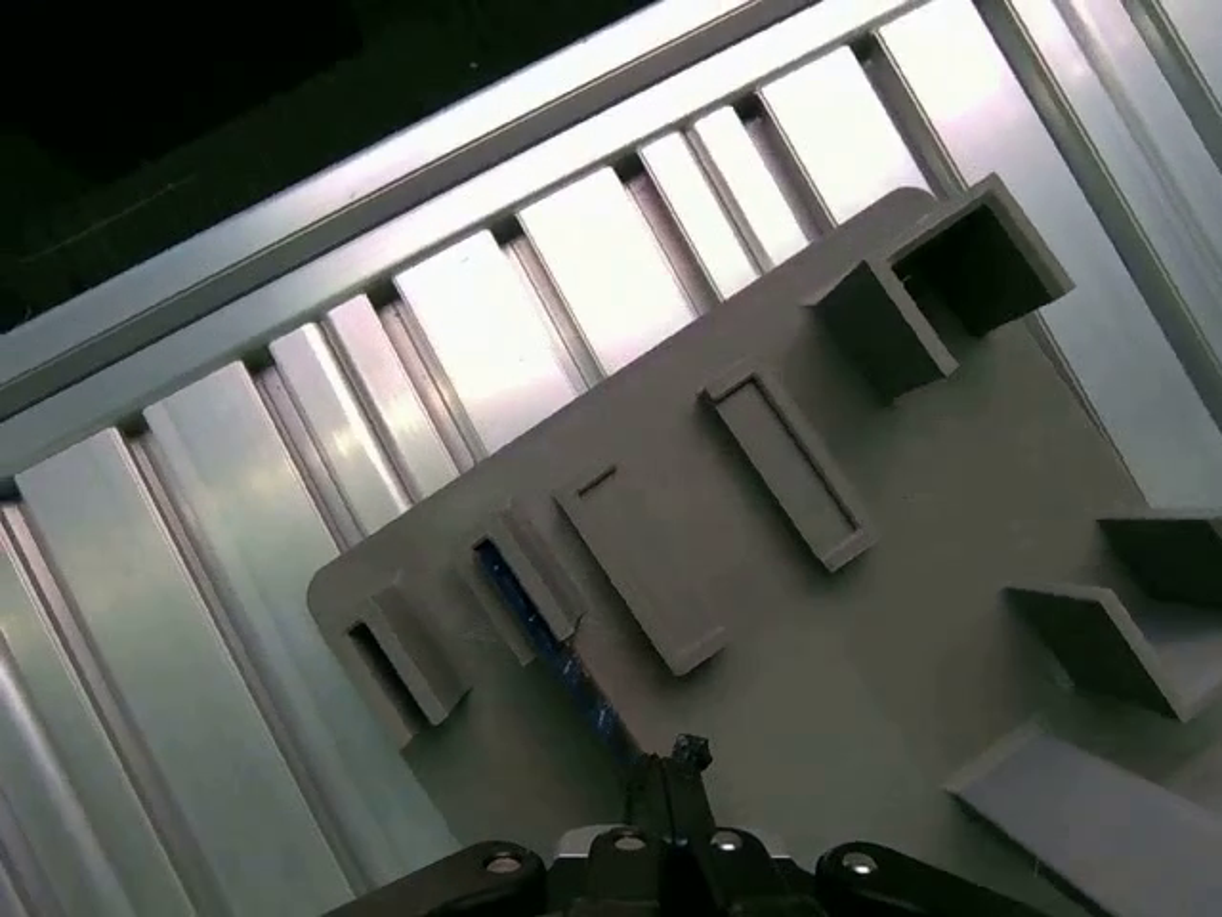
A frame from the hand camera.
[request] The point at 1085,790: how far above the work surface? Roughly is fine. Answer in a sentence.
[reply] Measured up from the work surface, the point at 1085,790 is at 39 millimeters.
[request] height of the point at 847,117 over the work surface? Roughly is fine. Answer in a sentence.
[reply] Measured up from the work surface, the point at 847,117 is at 0 millimeters.
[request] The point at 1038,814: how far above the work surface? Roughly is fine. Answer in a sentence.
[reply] The point at 1038,814 is 36 millimeters above the work surface.
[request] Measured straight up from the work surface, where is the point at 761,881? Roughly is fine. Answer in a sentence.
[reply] The point at 761,881 is 105 millimeters above the work surface.
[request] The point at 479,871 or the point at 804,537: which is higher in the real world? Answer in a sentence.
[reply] The one that's higher is the point at 479,871.
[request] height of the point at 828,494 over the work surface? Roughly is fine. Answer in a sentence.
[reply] Measured up from the work surface, the point at 828,494 is at 17 millimeters.
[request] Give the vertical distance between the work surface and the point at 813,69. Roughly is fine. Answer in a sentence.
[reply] Measured up from the work surface, the point at 813,69 is at 0 millimeters.
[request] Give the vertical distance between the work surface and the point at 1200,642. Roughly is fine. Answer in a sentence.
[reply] Measured up from the work surface, the point at 1200,642 is at 34 millimeters.
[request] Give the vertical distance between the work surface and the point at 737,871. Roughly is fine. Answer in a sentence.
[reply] The point at 737,871 is 102 millimeters above the work surface.
